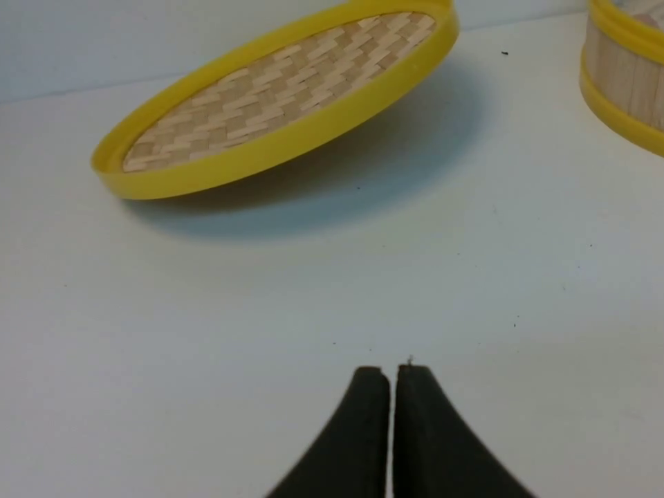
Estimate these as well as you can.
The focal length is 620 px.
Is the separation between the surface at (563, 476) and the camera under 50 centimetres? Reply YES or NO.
YES.
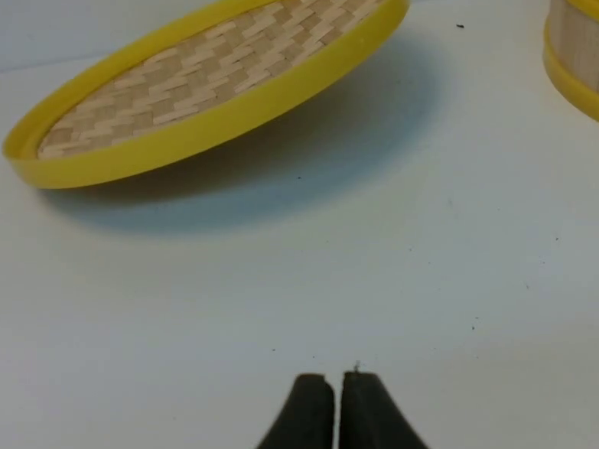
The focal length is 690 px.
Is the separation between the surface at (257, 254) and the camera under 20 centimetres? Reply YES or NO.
NO.
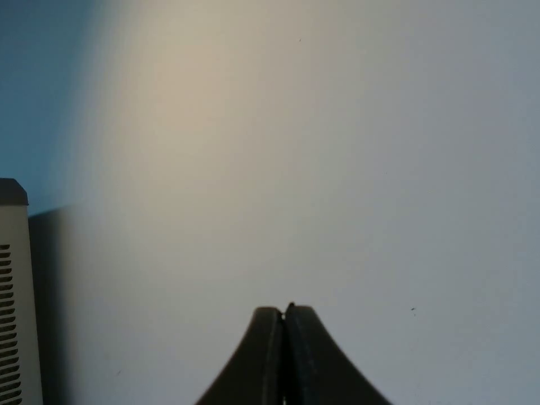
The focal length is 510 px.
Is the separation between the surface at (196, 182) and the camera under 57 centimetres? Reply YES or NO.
NO.
